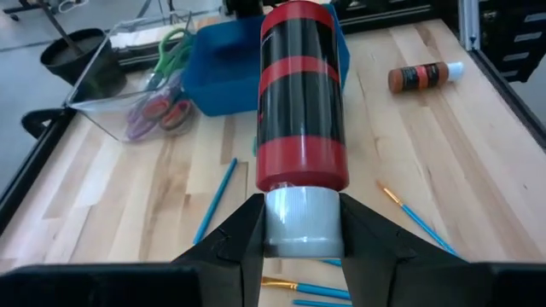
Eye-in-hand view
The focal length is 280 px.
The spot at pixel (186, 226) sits thirty-five centimetres from the camera.
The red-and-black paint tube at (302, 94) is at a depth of ten centimetres.
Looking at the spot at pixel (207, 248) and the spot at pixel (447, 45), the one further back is the spot at pixel (447, 45).
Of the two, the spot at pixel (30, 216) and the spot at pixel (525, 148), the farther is the spot at pixel (30, 216).
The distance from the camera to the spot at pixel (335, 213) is nine centimetres.
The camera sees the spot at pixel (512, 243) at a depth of twenty-seven centimetres.
